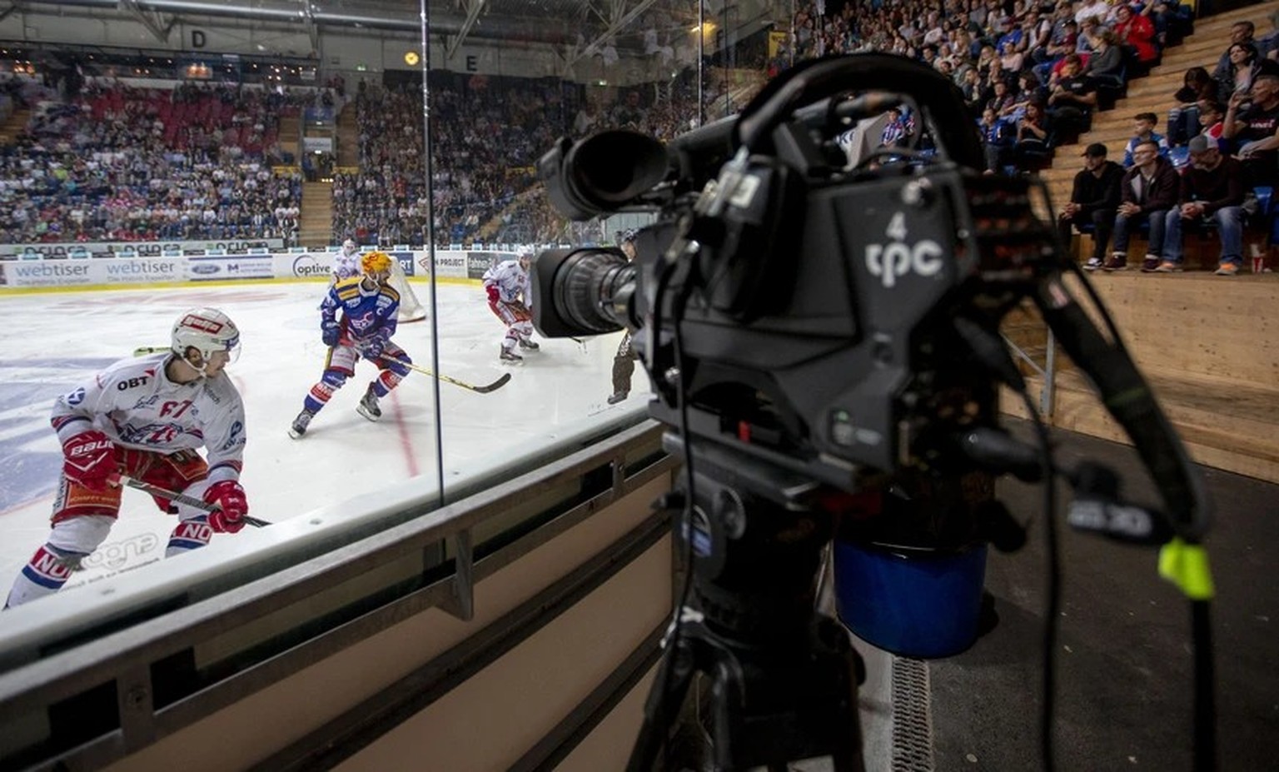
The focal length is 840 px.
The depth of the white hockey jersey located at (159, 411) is 11.1 ft.
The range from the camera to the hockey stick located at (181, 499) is 11.2 ft.
